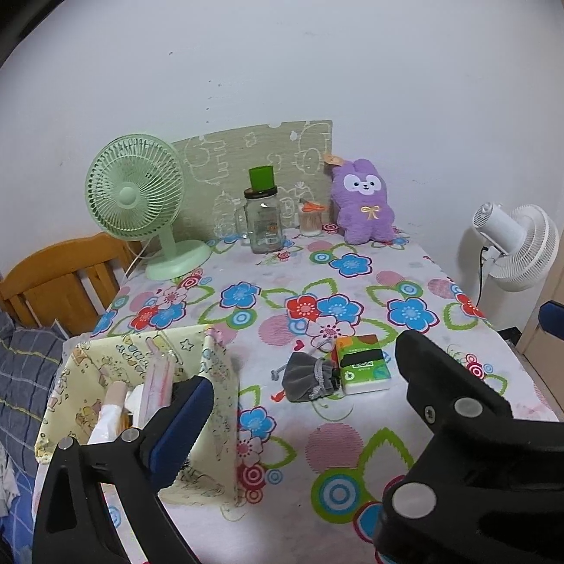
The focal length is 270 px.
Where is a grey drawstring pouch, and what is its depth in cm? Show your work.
Pixel: (307, 380)
Edge pixels: (282, 377), (340, 377)
Span in pixels = 340 - 282 = 58 px
Actual span ≈ 6.3 cm
Depth = focal length * actual span / span in pixels = 270 * 6.3 / 58 = 29.3 cm
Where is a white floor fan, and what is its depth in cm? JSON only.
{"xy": [515, 247], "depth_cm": 61.0}
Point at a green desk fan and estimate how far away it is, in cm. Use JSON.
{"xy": [133, 195], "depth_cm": 35.6}
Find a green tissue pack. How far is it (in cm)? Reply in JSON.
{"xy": [362, 364], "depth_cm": 29.0}
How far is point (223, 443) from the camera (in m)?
0.190
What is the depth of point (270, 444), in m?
0.242
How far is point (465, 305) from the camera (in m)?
0.404
